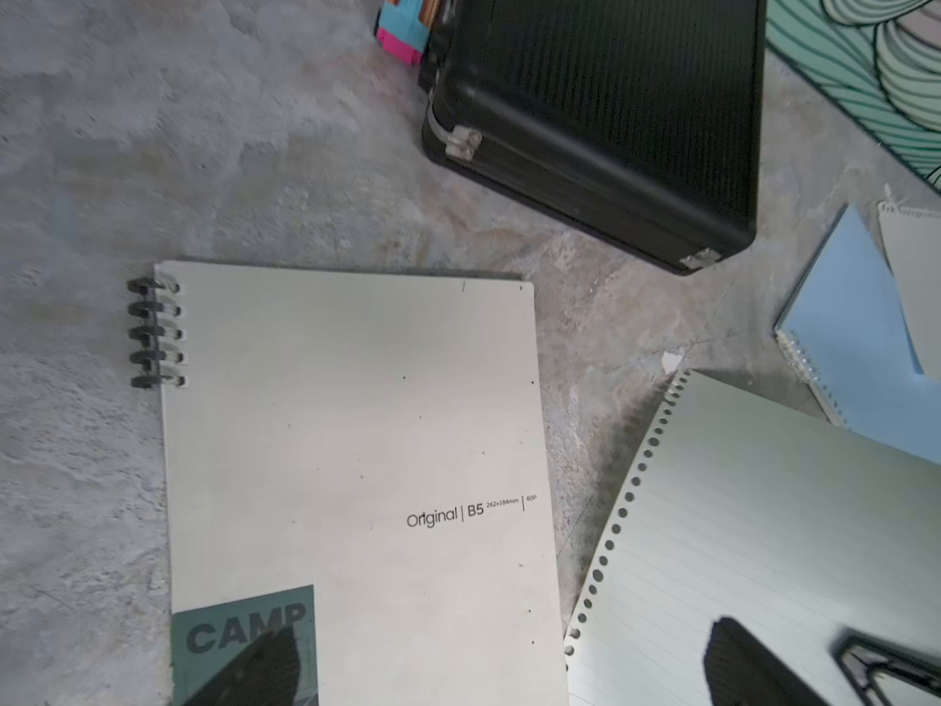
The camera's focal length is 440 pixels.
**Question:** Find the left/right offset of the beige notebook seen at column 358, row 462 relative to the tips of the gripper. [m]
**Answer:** 0.073 meters to the left, roughly.

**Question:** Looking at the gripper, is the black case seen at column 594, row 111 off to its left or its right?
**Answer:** My answer: right.

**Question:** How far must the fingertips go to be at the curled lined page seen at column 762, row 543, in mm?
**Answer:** About 205 millimeters straight-line.

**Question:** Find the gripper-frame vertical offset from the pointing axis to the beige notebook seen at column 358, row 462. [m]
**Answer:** The up/down offset of the beige notebook seen at column 358, row 462 from the tool axis, in the end effector's frame, is 0.045 meters down.

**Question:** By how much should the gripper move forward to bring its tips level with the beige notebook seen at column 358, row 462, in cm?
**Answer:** Roughly 11.9 centimeters ahead of the tips.

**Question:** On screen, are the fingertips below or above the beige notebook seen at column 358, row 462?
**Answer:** The fingertips appear below the beige notebook seen at column 358, row 462 in the photo.

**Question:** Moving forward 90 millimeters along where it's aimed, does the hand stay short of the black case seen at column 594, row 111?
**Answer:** Yes.

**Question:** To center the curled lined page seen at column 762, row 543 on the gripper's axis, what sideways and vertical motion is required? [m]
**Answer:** You'd move 0.143 meters to the right and 0.092 meters down.

